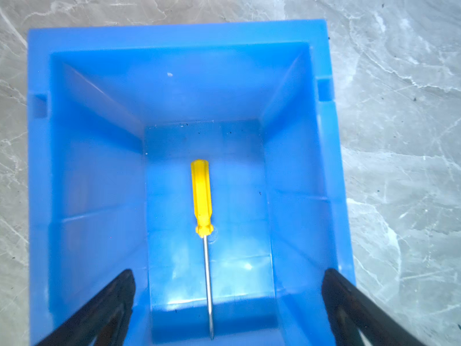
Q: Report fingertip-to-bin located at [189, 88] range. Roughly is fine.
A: From the fingertips, the distance to the bin located at [189, 88] comes to 121 millimeters.
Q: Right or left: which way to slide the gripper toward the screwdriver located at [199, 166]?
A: The screwdriver located at [199, 166] lies to the gripper's left.
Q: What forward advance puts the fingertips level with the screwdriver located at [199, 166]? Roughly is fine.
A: The along-axis distance from the fingertips to the screwdriver located at [199, 166] works out to 112 millimeters.
